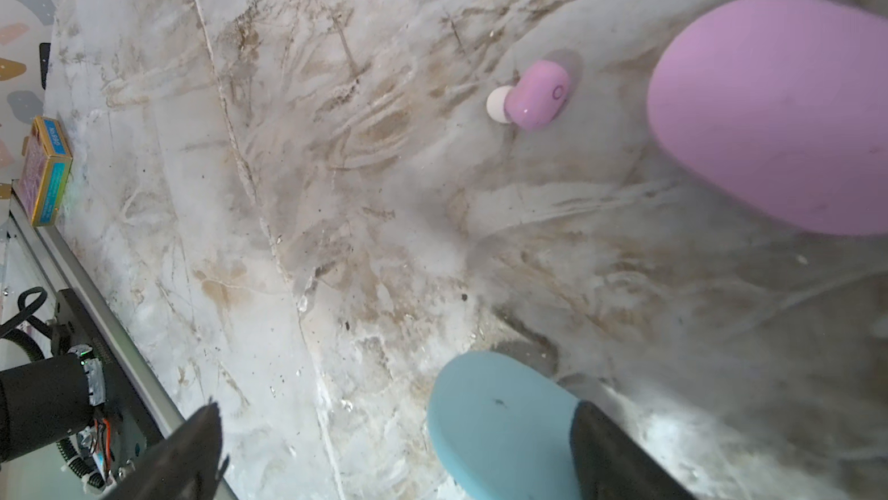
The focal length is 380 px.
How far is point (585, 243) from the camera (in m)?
0.129
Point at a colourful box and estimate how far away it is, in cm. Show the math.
Position in the image: (47, 170)
Opposite edges: (32, 225), (57, 120)
Apparent size = √((57 - 32)² + (225 - 120)²) = 108 px
True size ≈ 10.5 cm
Distance = focal length · true size / apparent size = 380 · 10.5 / 108 = 36.9 cm
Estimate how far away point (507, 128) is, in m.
0.143
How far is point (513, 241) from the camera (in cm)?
14.3
